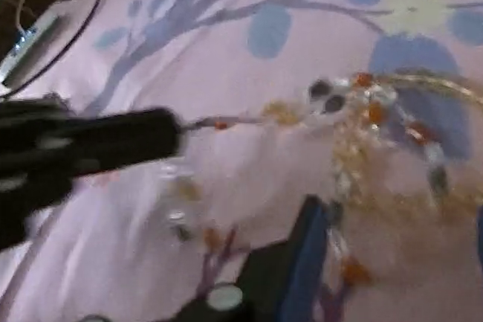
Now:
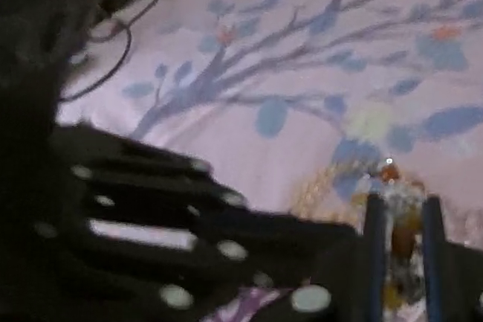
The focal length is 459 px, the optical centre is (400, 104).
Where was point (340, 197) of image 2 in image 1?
[390, 132]
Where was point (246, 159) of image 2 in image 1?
[237, 99]
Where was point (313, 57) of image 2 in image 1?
out of view
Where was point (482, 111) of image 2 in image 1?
out of view
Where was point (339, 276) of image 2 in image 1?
on the gripper
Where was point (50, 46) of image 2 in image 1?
moved
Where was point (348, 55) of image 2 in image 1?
out of view
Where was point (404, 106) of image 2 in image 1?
out of view
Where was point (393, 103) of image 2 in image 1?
out of view
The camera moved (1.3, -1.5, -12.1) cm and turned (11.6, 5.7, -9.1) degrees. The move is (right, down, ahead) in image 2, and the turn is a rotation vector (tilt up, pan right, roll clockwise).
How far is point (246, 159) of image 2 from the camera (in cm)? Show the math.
Same point in image 1: (237, 99)
Lens distortion: too large to triangulate
Estimated depth ≈ 31.2 cm
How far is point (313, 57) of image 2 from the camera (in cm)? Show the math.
Same point in image 1: out of view, so can't triangulate
Estimated depth ≈ 41.0 cm
